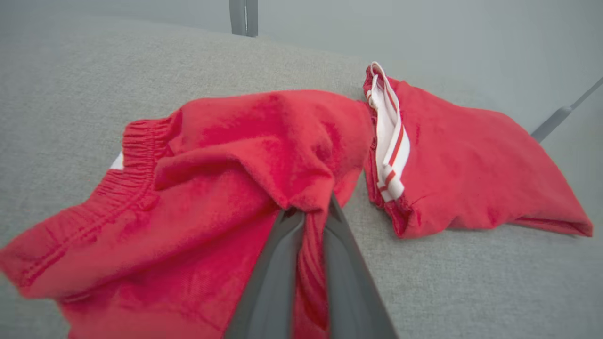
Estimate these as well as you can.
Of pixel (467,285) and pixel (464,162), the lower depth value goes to pixel (467,285).
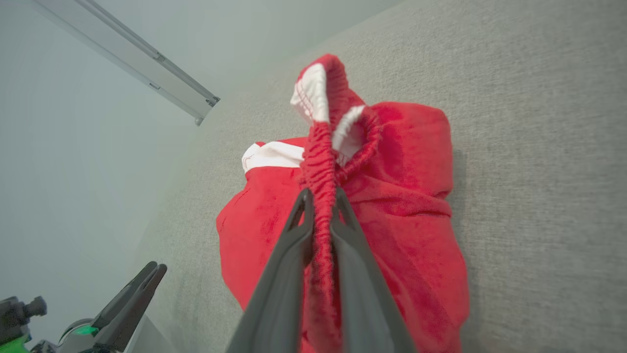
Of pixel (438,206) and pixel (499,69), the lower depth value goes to pixel (438,206).
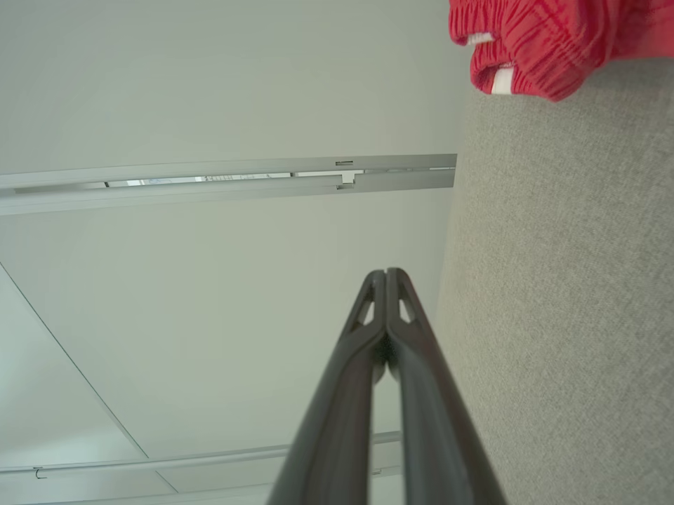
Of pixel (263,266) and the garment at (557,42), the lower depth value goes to the garment at (557,42).
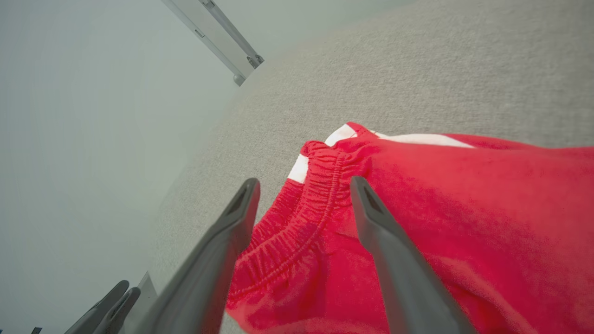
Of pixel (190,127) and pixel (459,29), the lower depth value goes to pixel (459,29).
